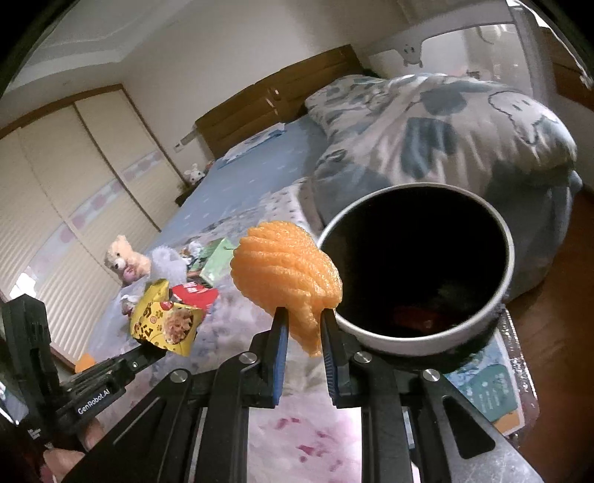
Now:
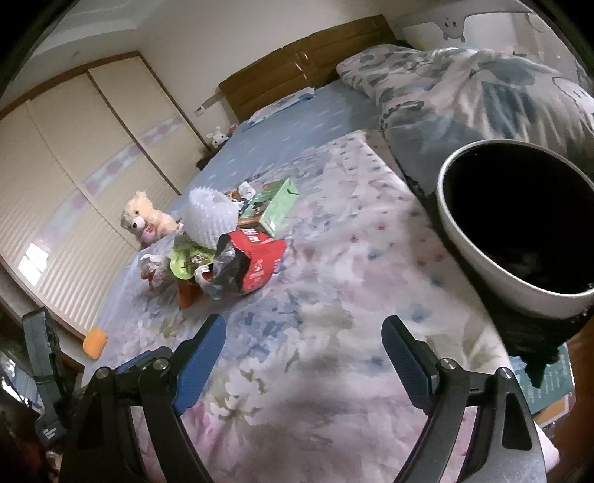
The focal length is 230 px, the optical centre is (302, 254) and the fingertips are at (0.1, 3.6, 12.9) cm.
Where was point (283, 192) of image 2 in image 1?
[220, 249]
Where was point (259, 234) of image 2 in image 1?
[198, 285]
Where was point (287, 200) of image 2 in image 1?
[223, 255]
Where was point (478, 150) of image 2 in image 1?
[373, 201]
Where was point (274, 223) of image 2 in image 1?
[212, 275]
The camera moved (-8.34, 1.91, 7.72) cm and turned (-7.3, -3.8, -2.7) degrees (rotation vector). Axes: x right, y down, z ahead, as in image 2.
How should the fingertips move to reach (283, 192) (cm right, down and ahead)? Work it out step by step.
In image 1: (220, 249)
Lens distortion: too large to triangulate
Depth ≈ 28.6 cm
Right of the camera ≈ -2.4 cm
Down from the camera ≈ -8.0 cm
From the fingertips = (right, down, depth) - fingertips = (-2.4, -8.0, 28.6) - (0.1, 3.6, 12.9) = (-2.5, -11.6, 15.7) cm
Between the fingers? no
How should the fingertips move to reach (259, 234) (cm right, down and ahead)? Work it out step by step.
In image 1: (198, 285)
Lens distortion: too large to triangulate
Depth ≈ 22.8 cm
Right of the camera = (x - centre x) * depth / focal length = (259 - 302) * 22.8 / 230 = -4.3 cm
Down from the camera = (y - centre y) * depth / focal length = (234 - 254) * 22.8 / 230 = -2.0 cm
From the fingertips = (right, down, depth) - fingertips = (-4.3, -2.0, 22.8) - (0.1, 3.6, 12.9) = (-4.4, -5.6, 9.9) cm
Between the fingers? no
